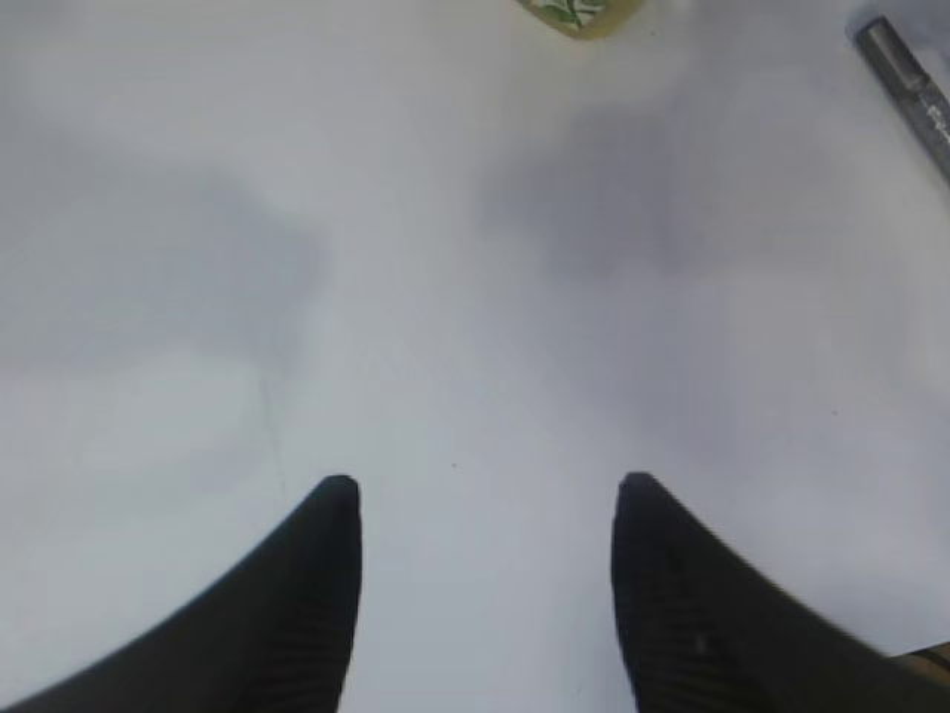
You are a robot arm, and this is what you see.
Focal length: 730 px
- How much more must the gripper move forward for its fingers to be level with the bottle?
- 16.0 centimetres more.
- To line the hand up with the bottle, how far left or right, and how far up or down?
- 3.2 centimetres right and 7.9 centimetres up.
